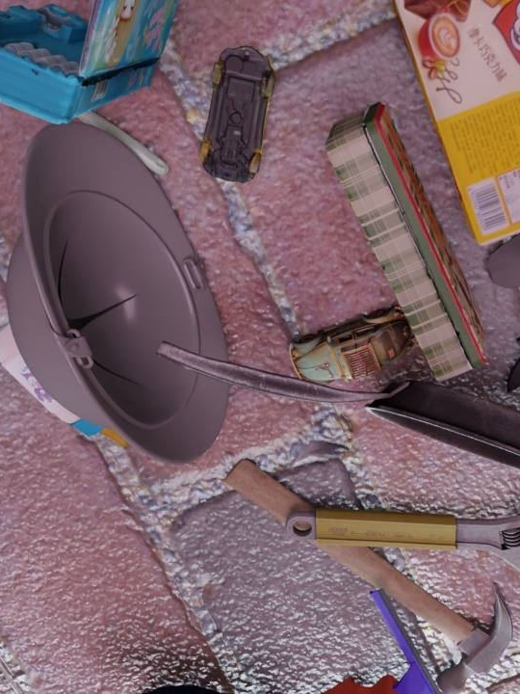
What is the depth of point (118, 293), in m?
0.631
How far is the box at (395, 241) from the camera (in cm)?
68.3
